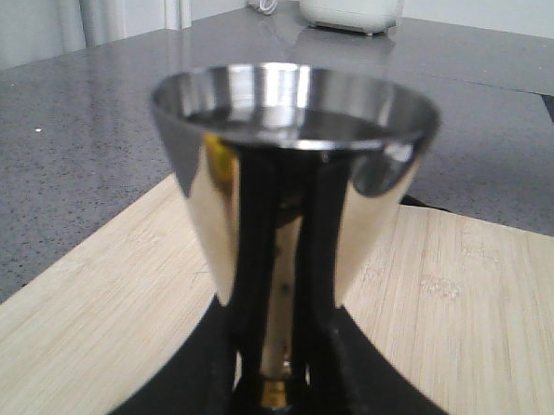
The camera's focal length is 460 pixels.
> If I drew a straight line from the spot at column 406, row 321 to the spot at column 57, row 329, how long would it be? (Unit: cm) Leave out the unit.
15.7
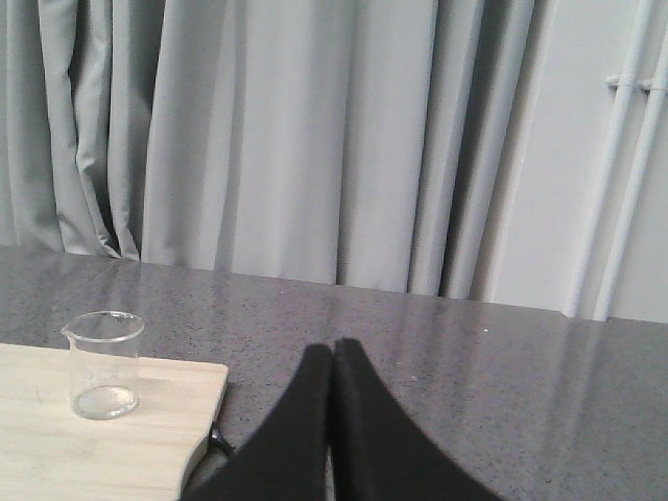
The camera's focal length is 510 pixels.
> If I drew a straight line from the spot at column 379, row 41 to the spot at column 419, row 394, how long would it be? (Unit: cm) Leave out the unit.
48.7
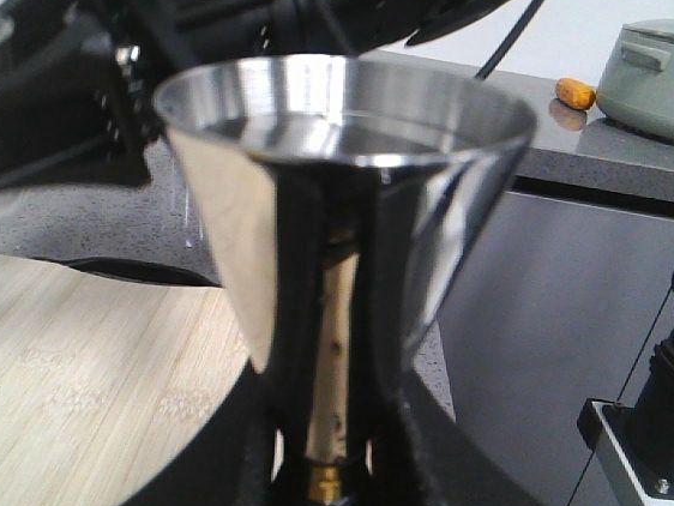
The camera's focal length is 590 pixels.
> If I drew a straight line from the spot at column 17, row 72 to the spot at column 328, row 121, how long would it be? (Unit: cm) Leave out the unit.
11.8
